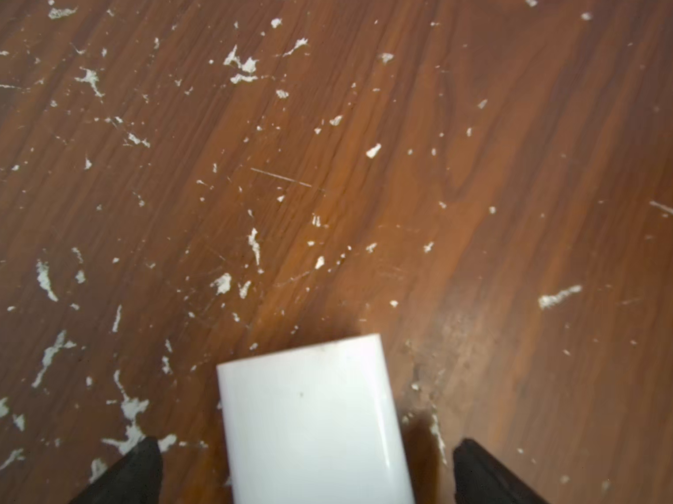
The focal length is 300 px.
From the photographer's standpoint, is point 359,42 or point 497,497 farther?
point 359,42

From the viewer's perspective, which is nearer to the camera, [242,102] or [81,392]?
[81,392]

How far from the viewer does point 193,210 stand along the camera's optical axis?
0.12 meters

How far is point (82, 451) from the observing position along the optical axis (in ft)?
0.31

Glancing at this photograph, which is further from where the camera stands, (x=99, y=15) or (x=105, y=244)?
(x=99, y=15)

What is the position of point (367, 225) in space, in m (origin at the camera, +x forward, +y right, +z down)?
(0.126, 0.012, -0.010)

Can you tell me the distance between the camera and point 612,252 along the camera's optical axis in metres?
0.14

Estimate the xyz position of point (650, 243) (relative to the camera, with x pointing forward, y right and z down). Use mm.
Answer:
(138, 128, -3)

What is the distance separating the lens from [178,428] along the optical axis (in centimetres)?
9.9

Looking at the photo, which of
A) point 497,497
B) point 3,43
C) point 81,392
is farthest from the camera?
point 3,43

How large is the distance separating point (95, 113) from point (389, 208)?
0.445 feet

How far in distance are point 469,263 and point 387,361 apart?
0.165 ft

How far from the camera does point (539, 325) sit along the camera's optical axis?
124mm

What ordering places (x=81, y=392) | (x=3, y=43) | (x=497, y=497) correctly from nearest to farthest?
1. (x=497, y=497)
2. (x=81, y=392)
3. (x=3, y=43)

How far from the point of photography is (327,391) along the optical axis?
0.284 feet

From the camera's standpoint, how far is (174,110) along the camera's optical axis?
13.1cm

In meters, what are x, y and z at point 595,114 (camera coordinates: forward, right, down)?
(0.150, 0.113, -0.056)

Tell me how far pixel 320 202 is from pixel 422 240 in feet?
0.15

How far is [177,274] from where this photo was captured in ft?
0.37

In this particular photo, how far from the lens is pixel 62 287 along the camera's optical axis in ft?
0.35

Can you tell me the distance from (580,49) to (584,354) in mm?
129

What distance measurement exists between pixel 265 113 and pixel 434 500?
15.8 centimetres

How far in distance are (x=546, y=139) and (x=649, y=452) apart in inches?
4.72
